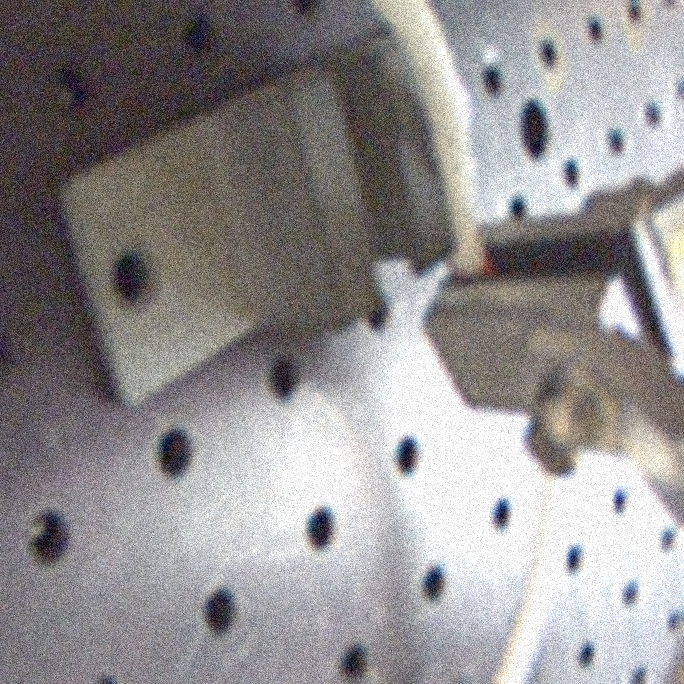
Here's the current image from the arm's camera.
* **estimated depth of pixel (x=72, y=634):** 125 mm
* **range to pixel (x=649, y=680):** 242 mm
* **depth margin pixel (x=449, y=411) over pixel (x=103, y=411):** 49 mm
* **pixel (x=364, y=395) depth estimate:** 161 mm
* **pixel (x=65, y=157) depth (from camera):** 121 mm
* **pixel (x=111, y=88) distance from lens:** 125 mm
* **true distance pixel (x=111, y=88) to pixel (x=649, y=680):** 214 mm
